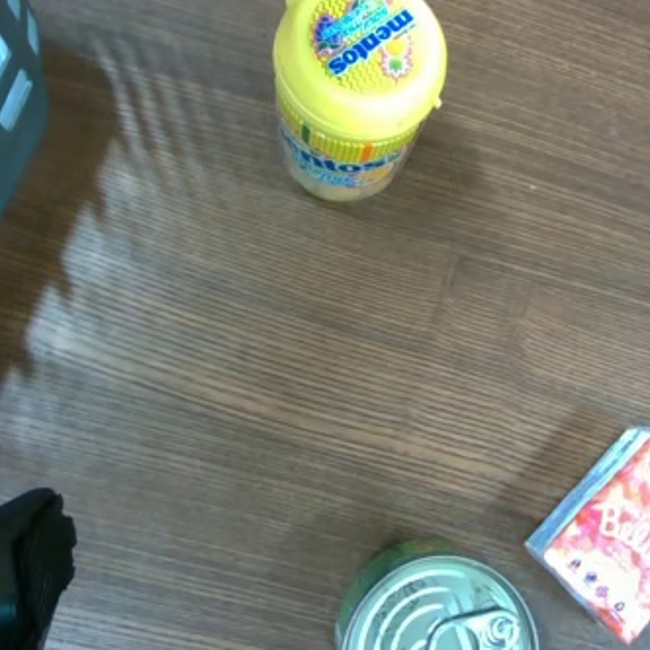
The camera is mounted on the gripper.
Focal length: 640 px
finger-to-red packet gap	0.192 m
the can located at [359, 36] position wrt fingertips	left 0.009 m; up 0.059 m; forward 0.145 m
